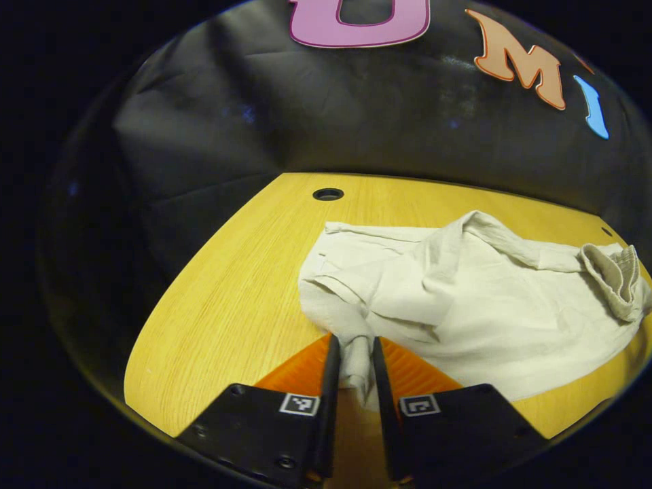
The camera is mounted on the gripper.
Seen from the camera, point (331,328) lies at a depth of 14.2 centimetres.
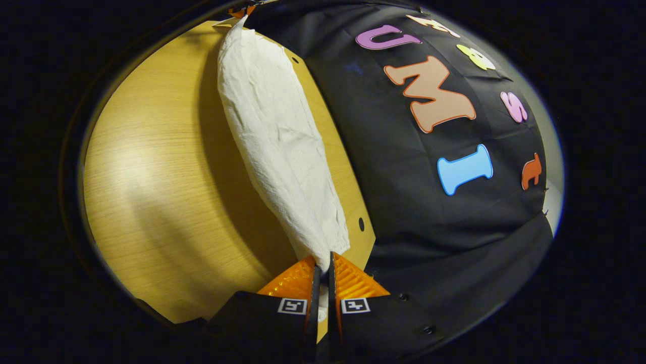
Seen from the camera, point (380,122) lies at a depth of 65.7 centimetres.
